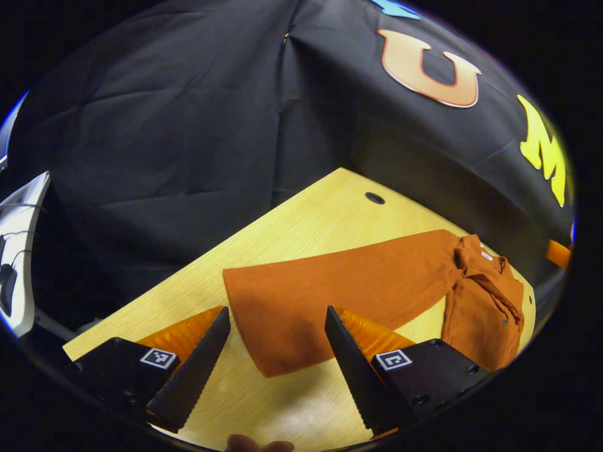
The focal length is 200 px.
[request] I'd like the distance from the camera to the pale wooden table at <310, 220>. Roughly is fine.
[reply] The depth of the pale wooden table at <310, 220> is 13 in.
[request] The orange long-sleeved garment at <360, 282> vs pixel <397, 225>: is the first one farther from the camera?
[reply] No.
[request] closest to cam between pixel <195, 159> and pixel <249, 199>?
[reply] Comparing pixel <195, 159> and pixel <249, 199>, the smaller distance from the camera belongs to pixel <195, 159>.
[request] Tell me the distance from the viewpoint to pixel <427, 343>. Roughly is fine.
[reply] The range from the camera to pixel <427, 343> is 3 in.
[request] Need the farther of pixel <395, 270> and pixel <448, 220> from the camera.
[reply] Checking pixel <395, 270> against pixel <448, 220>, the farther from the camera turns out to be pixel <448, 220>.
